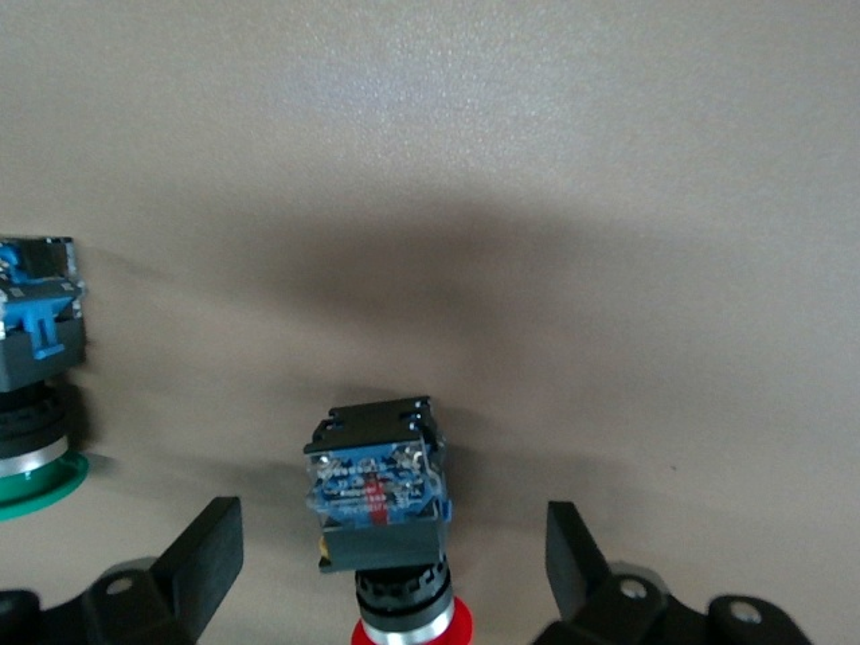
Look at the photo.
Using pixel coordinates with the origin at the top-left corner, does the green button at pixel (30, 403) have a smaller x value than the red button at pixel (383, 504)?
Answer:
yes
Suppose a light puff of air blows the red button at pixel (383, 504) slightly toward the camera's left. Do the red button at pixel (383, 504) and the green button at pixel (30, 403) end up further apart or closer together?
Answer:
closer together
If fog creeps into the image from the top edge, which of the red button at pixel (383, 504) or the green button at pixel (30, 403) is swallowed first?
Answer:
the green button
